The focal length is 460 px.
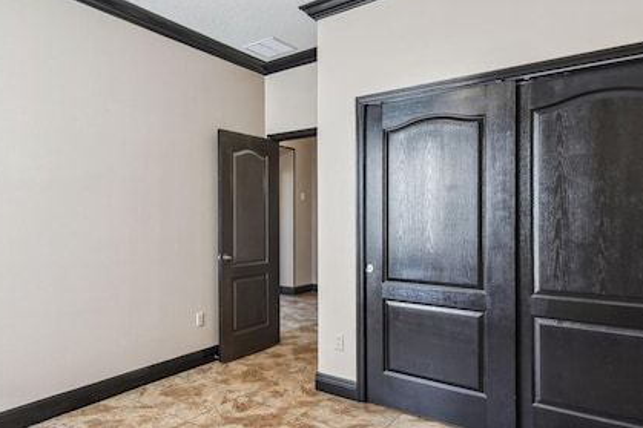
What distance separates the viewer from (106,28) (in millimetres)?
3231

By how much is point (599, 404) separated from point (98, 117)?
11.7ft

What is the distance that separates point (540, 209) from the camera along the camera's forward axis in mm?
2739

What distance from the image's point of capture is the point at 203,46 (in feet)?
13.0

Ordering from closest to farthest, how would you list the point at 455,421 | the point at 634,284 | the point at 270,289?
the point at 634,284
the point at 455,421
the point at 270,289

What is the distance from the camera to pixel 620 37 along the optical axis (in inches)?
99.3

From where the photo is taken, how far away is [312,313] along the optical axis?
20.5 ft

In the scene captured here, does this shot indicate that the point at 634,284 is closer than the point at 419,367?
Yes

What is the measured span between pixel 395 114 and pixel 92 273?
239 cm

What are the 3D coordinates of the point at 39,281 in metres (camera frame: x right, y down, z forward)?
(-1.83, 0.44, 2.79)

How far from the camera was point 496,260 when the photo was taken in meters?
2.85

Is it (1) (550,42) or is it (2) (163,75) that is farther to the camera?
(2) (163,75)

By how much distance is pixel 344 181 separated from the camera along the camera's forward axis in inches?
133

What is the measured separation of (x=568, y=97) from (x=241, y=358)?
129 inches

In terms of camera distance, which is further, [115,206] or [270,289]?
[270,289]

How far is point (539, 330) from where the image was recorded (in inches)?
108

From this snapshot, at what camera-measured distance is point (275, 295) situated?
15.3 ft

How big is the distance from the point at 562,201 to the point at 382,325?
135cm

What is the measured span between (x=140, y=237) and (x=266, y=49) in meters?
2.09

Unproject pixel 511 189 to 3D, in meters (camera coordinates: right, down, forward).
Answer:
(1.09, -0.14, 2.80)

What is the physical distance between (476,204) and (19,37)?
3.03 m

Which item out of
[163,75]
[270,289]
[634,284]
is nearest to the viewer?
[634,284]

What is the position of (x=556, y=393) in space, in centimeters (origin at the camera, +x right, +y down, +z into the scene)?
(129, 100, 271)
